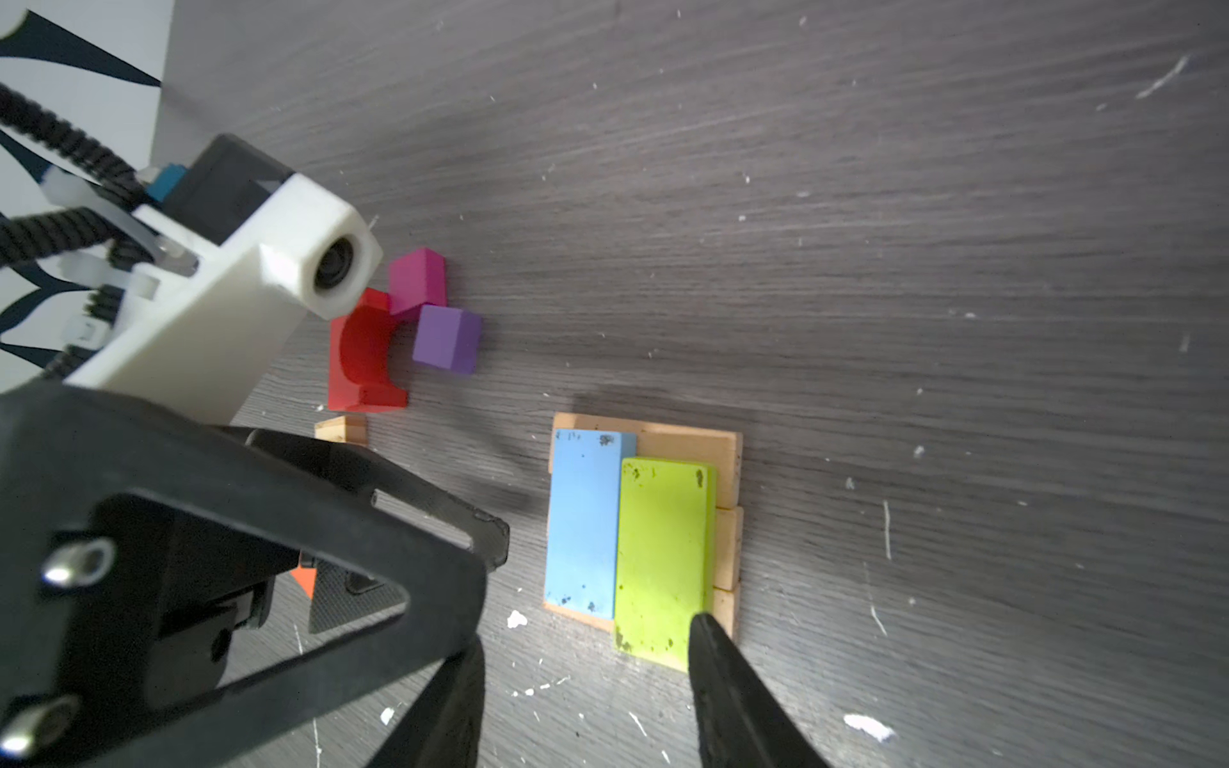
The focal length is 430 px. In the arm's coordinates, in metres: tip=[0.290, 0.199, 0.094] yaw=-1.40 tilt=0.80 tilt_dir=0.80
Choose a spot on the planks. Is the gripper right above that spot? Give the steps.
Planks: at (692, 445)
Spot straight below the gripper: (670, 574)
Error right in the image ≈ 0.005 m
Error up in the image ≈ 0.039 m
Image right, in the arm's axes = (cos(yaw), sin(yaw)) = (cos(-1.40), sin(-1.40)) = (0.170, -0.985)
Image up, in the arm's axes = (-sin(yaw), cos(yaw)) = (0.985, 0.170)
Move = error right × image right + error up × image up = 0.005 × (0.170, -0.985) + 0.039 × (0.985, 0.170) = (0.039, 0.002) m
New position = tip + move = (0.290, 0.199) + (0.039, 0.002) = (0.329, 0.201) m
Length of the move = √(0.039² + 0.002²) = 0.039 m
Lined up (within 0.02 m)? 0.039 ≥ 0.02, so no
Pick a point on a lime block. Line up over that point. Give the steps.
Lime block: at (661, 559)
Spot straight below the gripper: (670, 574)
Error right in the image ≈ -0.002 m
Error up in the image ≈ 0.003 m
Image right, in the arm's axes = (cos(yaw), sin(yaw)) = (cos(-1.40), sin(-1.40)) = (0.170, -0.985)
Image up, in the arm's axes = (-sin(yaw), cos(yaw)) = (0.985, 0.170)
Move = error right × image right + error up × image up = -0.002 × (0.170, -0.985) + 0.003 × (0.985, 0.170) = (0.003, 0.002) m
New position = tip + move = (0.290, 0.199) + (0.003, 0.002) = (0.293, 0.201) m
Length of the move = √(0.003² + 0.002²) = 0.004 m
Lined up before moving (within 0.02 m)? 0.004 < 0.02, so yes
